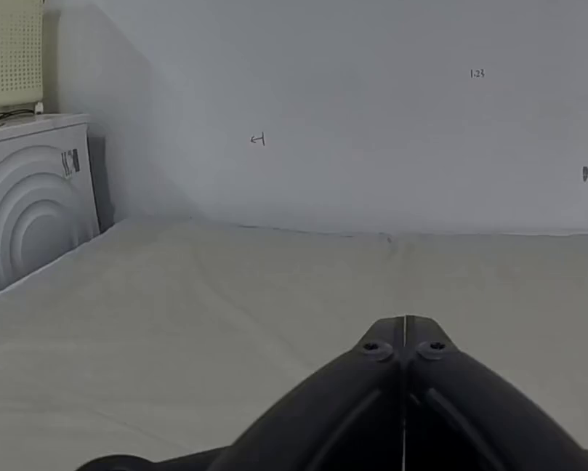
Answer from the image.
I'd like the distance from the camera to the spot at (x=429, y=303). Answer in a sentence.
The camera sees the spot at (x=429, y=303) at a depth of 780 millimeters.

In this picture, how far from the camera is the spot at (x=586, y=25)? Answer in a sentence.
Judging by eye, the spot at (x=586, y=25) is 824 millimeters from the camera.

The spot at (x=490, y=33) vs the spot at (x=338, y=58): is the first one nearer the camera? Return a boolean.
true

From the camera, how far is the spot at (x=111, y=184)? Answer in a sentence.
The camera is separated from the spot at (x=111, y=184) by 1493 millimeters.

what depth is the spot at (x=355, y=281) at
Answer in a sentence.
In camera coordinates, the spot at (x=355, y=281) has a depth of 894 millimeters.

